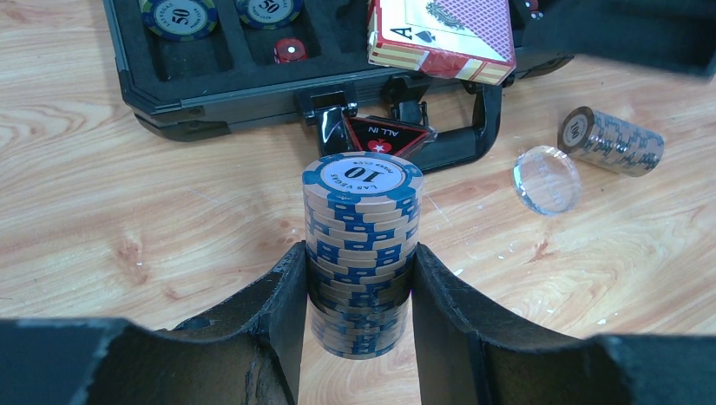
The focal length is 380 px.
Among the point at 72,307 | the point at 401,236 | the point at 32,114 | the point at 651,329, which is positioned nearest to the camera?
the point at 401,236

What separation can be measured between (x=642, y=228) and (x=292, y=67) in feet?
1.034

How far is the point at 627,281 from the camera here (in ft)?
0.972

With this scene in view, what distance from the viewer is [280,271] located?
114mm

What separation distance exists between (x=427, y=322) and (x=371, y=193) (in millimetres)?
46

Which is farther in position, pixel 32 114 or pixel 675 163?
pixel 675 163

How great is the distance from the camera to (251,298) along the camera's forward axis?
3.69 inches

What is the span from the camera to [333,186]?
0.379 feet

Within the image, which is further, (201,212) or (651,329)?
(651,329)

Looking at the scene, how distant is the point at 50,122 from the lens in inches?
9.12

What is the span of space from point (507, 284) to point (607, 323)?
0.091m

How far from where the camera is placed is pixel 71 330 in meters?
0.034

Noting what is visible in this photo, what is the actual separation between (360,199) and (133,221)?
181 millimetres

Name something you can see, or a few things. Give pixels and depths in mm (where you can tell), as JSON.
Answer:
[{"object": "clear round disc", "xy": [547, 179]}, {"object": "case handle", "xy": [469, 140], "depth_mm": 268}]

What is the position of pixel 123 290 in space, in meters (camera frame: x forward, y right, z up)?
(0.216, -0.135, -0.051)

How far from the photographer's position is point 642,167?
0.295 m

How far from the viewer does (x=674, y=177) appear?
13.35 inches

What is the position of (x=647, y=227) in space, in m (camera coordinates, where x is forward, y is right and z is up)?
(0.316, 0.251, -0.022)
